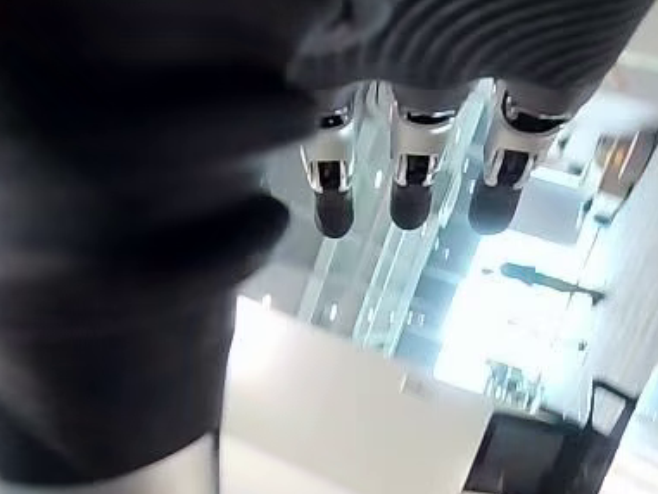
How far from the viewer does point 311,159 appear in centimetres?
17.4

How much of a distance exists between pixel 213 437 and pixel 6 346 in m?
0.030

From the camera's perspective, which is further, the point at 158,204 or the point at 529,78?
the point at 529,78

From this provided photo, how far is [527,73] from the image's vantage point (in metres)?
0.096

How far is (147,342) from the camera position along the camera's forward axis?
59mm

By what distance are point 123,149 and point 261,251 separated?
0.065 feet

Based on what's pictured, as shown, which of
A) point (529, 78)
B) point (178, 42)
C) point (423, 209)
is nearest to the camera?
point (178, 42)

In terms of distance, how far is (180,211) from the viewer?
0.182ft

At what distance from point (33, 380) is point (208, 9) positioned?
0.141ft

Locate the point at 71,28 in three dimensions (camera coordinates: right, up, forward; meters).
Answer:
(-0.021, 0.017, 0.046)

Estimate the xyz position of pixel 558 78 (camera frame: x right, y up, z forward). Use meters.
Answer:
(0.040, 0.029, 0.098)

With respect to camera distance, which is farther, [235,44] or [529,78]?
[529,78]

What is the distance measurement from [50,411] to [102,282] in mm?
19

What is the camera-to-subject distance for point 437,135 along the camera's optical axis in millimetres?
161

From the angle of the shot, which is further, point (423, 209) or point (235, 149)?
point (423, 209)

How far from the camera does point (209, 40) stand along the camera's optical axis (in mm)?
51

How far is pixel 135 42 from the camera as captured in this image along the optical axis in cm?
4.8

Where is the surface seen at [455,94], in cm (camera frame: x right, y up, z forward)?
(2.9, 3.4, 12.6)

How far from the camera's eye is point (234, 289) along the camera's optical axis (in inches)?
2.49

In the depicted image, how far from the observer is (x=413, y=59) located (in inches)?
3.58

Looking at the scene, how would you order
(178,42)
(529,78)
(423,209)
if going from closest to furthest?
(178,42) → (529,78) → (423,209)

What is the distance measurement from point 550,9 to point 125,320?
0.074 m
